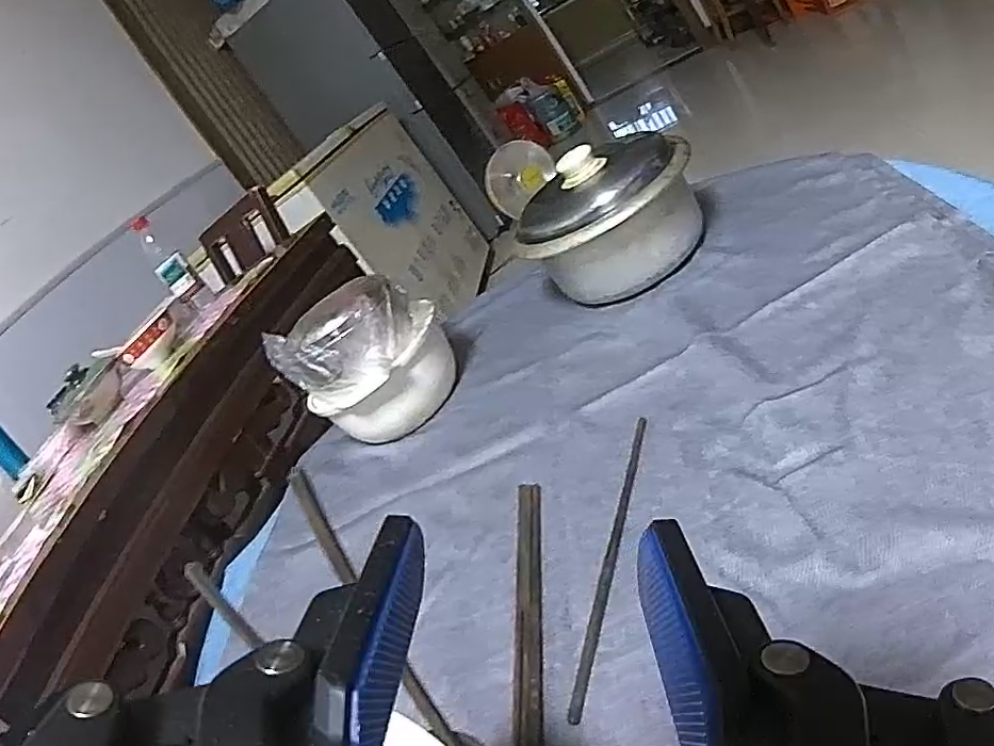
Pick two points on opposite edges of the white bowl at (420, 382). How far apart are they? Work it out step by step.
Actual span ≈ 15.0 cm
Edges: (340, 427), (454, 354)
Span in the image = sqrt((454 - 340)^2 + (427 - 354)^2) = 135 px
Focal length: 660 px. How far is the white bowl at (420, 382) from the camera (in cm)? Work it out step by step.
Depth = focal length * actual span / span in the image = 660 * 15.0 / 135 = 73.3 cm
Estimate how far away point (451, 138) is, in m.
3.08
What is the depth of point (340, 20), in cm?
267.6
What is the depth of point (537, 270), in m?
0.87
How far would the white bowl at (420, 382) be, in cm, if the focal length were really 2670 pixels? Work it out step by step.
Depth = focal length * actual span / span in the image = 2670 * 15.0 / 135 = 296.7 cm
